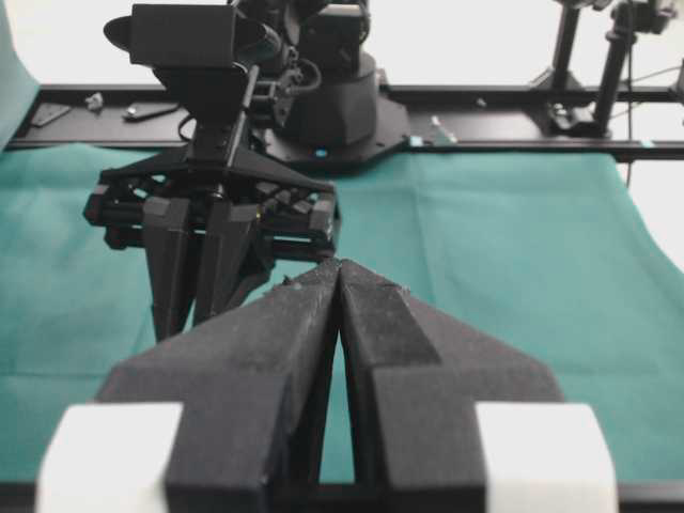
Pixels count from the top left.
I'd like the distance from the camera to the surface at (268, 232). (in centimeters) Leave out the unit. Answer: 33.6
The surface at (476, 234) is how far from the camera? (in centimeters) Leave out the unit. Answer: 58.0
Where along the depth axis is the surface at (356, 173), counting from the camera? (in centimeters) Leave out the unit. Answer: 65.6
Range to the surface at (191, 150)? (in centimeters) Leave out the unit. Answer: 33.3
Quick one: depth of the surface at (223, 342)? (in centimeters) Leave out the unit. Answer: 7.0
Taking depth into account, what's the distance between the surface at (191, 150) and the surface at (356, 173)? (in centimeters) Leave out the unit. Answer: 33.8
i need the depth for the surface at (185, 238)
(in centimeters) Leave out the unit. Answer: 31.6
